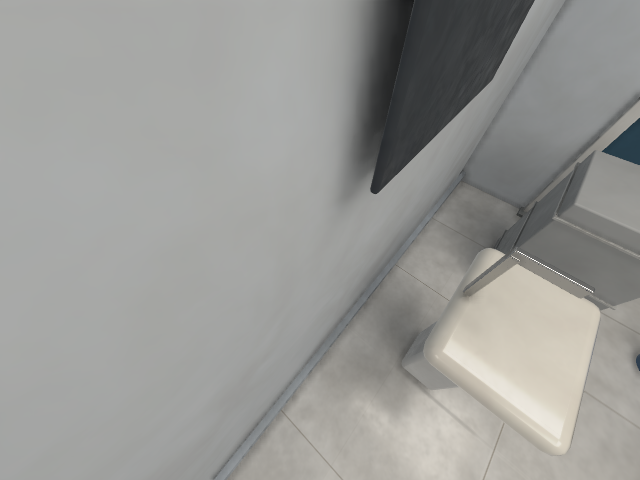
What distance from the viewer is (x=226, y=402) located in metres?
0.648

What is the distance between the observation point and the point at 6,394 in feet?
0.624

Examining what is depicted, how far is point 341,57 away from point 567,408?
1.024 m

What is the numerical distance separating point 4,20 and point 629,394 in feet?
8.227

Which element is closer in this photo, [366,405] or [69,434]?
[69,434]

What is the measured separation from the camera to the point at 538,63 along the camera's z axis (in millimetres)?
1546

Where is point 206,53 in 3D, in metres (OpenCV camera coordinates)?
(-0.076, -0.125, 0.166)

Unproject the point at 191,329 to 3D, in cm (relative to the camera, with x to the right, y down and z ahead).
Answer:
(-17.4, 12.1, 33.5)

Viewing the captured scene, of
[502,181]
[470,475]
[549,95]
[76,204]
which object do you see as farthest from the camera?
[502,181]

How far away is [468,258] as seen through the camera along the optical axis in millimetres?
1903

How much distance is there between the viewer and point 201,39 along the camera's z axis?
0.523 feet

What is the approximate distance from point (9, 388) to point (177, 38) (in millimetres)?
283

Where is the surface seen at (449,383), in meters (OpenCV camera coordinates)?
(0.608, 0.674, 1.159)

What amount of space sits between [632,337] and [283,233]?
8.102 ft

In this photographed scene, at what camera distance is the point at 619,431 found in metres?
1.320

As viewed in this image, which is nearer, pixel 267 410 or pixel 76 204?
pixel 76 204

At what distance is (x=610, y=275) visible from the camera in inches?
46.19

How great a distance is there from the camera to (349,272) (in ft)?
3.077

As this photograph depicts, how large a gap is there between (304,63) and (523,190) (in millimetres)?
2523

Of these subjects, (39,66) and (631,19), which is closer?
(39,66)

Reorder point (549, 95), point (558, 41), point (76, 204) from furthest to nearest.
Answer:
point (549, 95) → point (558, 41) → point (76, 204)

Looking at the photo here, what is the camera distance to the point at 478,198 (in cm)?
224.7

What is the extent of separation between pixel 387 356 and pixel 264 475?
2.877 feet
